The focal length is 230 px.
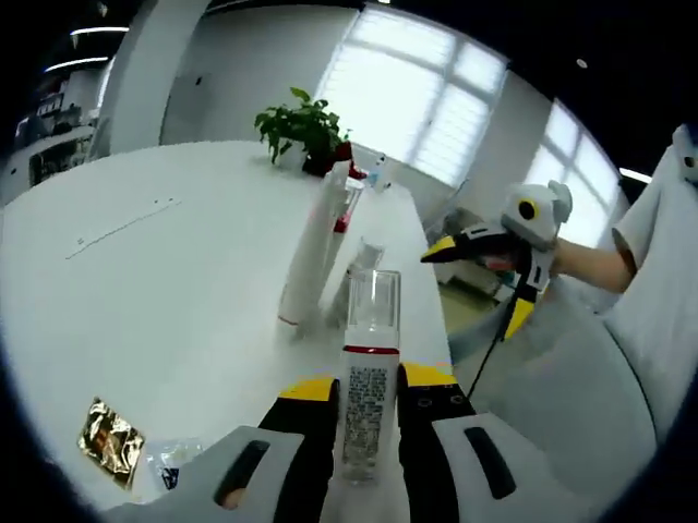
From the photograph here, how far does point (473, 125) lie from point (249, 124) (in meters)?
2.521

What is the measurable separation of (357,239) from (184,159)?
2.298ft

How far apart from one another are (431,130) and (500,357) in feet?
7.906

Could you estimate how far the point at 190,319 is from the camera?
20.0 cm

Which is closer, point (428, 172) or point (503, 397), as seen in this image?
point (503, 397)

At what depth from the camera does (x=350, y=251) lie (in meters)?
0.478

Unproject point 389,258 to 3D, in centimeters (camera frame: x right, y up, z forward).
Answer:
(8.2, 0.7, 52.3)

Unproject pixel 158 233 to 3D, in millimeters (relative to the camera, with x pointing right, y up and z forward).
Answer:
(-319, 46, 276)

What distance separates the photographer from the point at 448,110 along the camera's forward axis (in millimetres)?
1904

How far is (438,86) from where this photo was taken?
179.1 cm

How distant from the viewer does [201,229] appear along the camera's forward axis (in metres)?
0.337

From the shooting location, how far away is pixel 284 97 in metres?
1.996

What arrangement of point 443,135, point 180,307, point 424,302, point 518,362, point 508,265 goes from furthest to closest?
point 443,135 → point 424,302 → point 508,265 → point 518,362 → point 180,307

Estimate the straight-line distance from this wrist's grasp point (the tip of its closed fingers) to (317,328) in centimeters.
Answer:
15.7

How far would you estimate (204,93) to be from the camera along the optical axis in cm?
193.4

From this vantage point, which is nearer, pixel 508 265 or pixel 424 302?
pixel 508 265

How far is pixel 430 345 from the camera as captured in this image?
318 mm

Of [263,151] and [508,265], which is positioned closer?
[508,265]

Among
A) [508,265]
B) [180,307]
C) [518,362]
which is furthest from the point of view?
[508,265]

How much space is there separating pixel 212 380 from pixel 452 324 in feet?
6.659

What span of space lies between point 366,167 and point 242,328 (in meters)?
2.352

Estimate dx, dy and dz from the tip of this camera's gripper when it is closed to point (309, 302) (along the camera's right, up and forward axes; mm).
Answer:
(-41, 11, 95)

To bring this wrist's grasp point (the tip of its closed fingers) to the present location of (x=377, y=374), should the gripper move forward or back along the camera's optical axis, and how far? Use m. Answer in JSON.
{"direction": "back", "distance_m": 0.025}

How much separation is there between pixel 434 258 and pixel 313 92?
2522mm

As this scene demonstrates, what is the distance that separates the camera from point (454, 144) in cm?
206.9

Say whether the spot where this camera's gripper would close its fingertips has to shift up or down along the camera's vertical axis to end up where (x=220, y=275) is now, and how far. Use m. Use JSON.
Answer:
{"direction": "up", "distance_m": 0.032}

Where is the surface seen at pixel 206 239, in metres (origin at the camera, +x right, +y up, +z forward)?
(-0.240, 0.037, 0.322)
